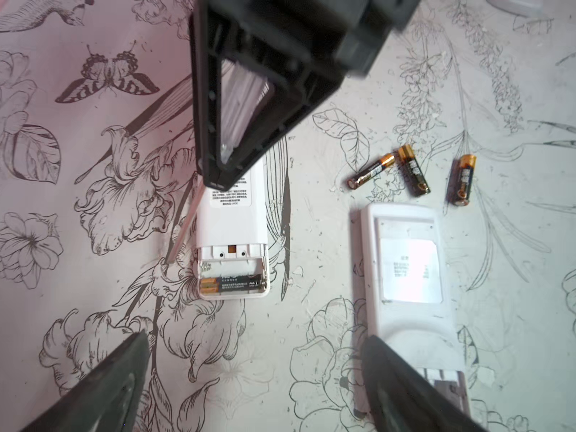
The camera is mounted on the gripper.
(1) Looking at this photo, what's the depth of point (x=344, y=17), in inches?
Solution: 3.2 inches
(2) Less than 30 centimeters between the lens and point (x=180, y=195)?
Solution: Yes
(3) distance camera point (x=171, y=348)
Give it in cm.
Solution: 16.5 centimeters
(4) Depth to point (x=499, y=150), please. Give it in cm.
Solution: 24.7 centimeters
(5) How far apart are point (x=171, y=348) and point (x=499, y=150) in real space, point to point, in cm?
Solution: 31.6 centimeters
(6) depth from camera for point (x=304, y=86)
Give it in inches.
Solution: 4.4 inches
